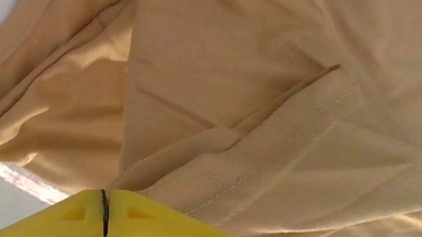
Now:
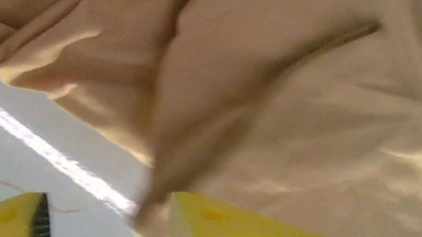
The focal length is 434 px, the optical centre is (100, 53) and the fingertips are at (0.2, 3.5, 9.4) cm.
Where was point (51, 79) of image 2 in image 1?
[15, 151]
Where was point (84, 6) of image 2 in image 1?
[33, 89]
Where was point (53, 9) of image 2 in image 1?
[9, 94]
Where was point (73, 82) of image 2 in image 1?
[33, 151]
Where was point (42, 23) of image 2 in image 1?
[2, 107]
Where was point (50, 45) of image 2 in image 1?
[9, 124]
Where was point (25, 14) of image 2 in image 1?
out of view
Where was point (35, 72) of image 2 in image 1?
[1, 148]
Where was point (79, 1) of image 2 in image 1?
[29, 85]
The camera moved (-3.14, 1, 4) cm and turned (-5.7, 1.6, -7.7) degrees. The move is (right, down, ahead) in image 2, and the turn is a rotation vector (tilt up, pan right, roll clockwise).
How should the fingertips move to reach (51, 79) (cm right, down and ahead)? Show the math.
Same point in image 1: (15, 151)
Lens distortion: small
Without the rotation = (15, 151) rotated by (5.7, -1.6, 7.7) degrees = (-6, 94)
Shift in x = -6 - 51 = -57 px
Pixels from centre = -6 - 100 = -106 px
Depth = (focal length · move right - pixels from centre · move ahead) / shift = (434 · (-3.14) - (-106) · 4) / (-57) = (-1362.76 - (-424)) / (-57) = -938.76 / (-57) = 16.5 cm
Right of the camera = (x - centre x) · depth / focal length = (51 - 100) · 16.5 / 434 = -1.9 cm
Down from the camera = (y - centre y) · depth / focal length = (79 - 53) · 16.5 / 434 = 1.0 cm
From the fingertips = (right, down, depth) - fingertips = (-1.9, 1.0, 16.5) - (0.2, 3.5, 9.4) = (-2.1, -2.5, 7.1) cm
Between the fingers? no
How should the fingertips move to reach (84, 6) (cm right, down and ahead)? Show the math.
Same point in image 1: (33, 89)
Lens distortion: small
Without the rotation = (33, 89) rotated by (5.7, -1.6, 7.7) degrees = (19, 36)
Shift in x = 19 - 84 = -65 px
Pixels from centre = 19 - 100 = -81 px
Depth = (focal length · move right - pixels from centre · move ahead) / shift = (434 · (-3.14) - (-81) · 4) / (-65) = (-1362.76 - (-324)) / (-65) = -1038.76 / (-65) = 16.0 cm
Right of the camera = (x - centre x) · depth / focal length = (84 - 100) · 16.0 / 434 = -0.6 cm
Down from the camera = (y - centre y) · depth / focal length = (6 - 53) · 16.0 / 434 = -1.7 cm
From the fingertips = (right, down, depth) - fingertips = (-0.6, -1.7, 16.0) - (0.2, 3.5, 9.4) = (-0.8, -5.2, 6.6) cm
Between the fingers? no
